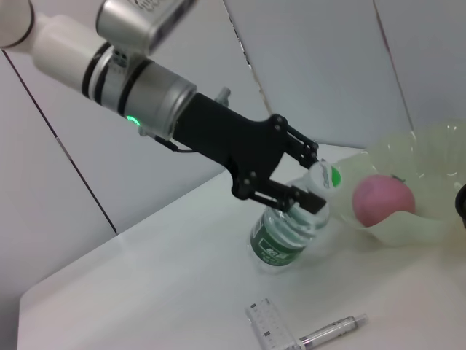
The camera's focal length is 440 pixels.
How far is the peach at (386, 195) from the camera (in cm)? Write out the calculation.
Actual size ~ 6.2 cm
Opposite edges: (353, 206), (409, 189)
Size in pixels = sqrt((409 - 353)**2 + (206 - 189)**2) = 59 px
Distance from the camera = focal length * actual size / size in pixels = 440 * 6.2 / 59 = 46.2 cm
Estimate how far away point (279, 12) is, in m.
0.74
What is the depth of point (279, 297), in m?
0.47
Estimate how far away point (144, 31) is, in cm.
31.4
